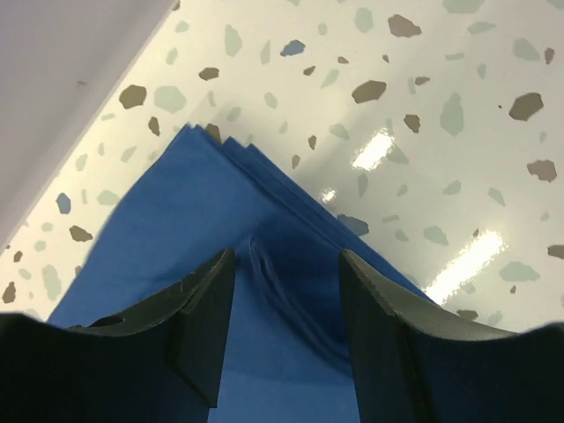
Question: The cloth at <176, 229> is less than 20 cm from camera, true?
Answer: no

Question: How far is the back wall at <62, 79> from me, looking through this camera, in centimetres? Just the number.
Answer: 22.7

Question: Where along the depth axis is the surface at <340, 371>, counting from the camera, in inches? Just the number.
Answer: 8.7

